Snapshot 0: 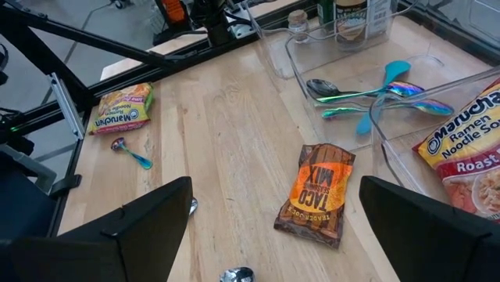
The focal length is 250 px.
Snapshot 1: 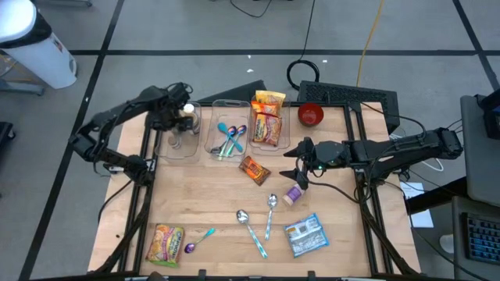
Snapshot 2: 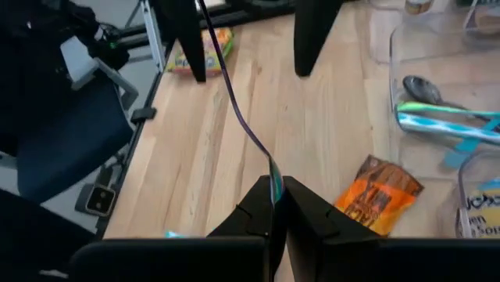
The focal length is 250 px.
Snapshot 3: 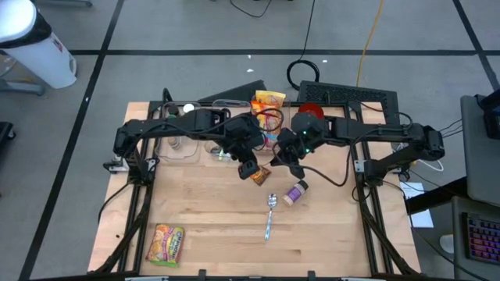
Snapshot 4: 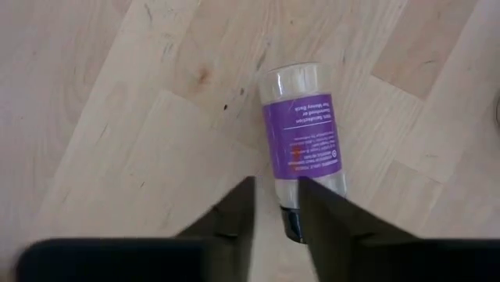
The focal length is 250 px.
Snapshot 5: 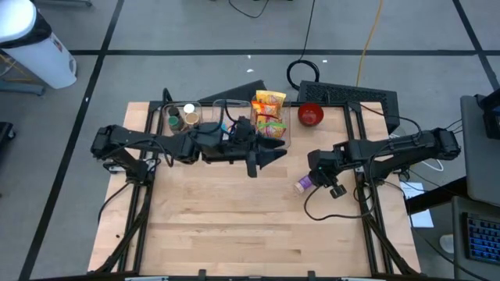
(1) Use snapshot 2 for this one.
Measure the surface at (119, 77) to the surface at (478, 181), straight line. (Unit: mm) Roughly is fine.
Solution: Straight line: 1260 millimetres.
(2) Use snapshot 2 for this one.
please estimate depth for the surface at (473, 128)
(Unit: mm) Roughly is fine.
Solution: Roughly 293 millimetres.
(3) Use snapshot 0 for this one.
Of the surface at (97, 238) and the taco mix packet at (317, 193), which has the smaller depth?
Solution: The surface at (97, 238) is nearer the lens.
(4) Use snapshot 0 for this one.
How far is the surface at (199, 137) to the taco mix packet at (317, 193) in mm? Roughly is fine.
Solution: Somewhere around 235 millimetres.
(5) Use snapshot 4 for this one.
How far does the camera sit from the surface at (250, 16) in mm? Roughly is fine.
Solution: 188 millimetres, roughly.
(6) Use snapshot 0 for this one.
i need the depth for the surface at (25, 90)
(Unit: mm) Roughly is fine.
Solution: About 2814 millimetres from the camera.
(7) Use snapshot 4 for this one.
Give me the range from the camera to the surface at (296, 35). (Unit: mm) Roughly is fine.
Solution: 189 millimetres or so.
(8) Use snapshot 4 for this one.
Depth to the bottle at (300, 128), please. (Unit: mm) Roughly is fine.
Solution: It's roughly 147 millimetres from the lens.
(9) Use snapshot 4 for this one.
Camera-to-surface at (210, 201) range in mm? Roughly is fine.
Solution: That's 196 millimetres.
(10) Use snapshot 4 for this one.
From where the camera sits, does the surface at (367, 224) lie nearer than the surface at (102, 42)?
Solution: Yes.
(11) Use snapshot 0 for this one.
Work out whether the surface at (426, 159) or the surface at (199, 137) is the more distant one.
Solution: The surface at (199, 137) is deeper.
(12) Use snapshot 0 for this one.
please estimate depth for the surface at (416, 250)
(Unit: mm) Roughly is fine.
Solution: I'd estimate 75 millimetres.
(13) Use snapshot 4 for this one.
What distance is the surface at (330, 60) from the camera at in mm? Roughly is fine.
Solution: Roughly 191 millimetres.
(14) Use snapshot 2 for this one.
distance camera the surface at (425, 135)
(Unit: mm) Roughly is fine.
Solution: That's 331 millimetres.
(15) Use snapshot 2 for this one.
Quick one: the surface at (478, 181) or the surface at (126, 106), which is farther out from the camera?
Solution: It would be the surface at (126, 106).
